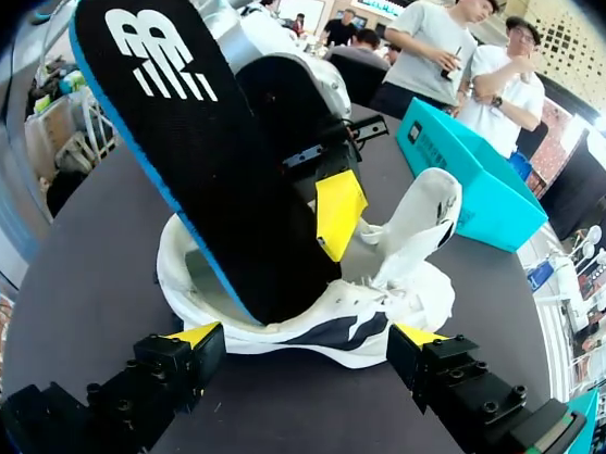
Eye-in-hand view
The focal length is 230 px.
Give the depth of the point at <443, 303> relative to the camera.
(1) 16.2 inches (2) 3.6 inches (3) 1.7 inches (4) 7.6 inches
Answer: 4
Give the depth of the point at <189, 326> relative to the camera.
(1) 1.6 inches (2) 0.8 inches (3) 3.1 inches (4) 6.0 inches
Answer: 4
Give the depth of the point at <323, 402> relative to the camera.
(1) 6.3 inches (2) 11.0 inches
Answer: 1
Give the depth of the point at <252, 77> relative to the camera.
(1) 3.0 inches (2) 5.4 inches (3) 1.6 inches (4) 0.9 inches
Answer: 2
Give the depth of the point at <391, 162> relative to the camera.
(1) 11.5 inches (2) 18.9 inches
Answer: 2
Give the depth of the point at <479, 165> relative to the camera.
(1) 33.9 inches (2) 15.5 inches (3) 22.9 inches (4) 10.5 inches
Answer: 4
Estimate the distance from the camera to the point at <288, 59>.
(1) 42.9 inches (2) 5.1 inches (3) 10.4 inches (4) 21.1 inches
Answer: 2
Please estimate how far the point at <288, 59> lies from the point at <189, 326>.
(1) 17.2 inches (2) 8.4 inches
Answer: 2
